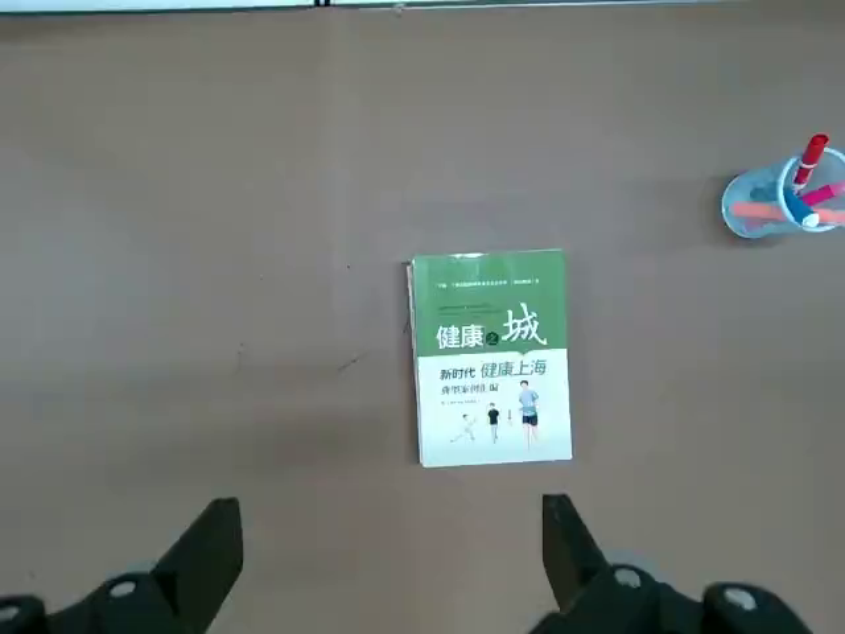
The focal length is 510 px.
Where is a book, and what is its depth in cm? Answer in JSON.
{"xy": [489, 311], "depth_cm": 57.4}
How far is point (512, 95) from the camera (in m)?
0.614
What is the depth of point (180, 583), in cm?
10.6
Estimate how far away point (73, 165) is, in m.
0.585
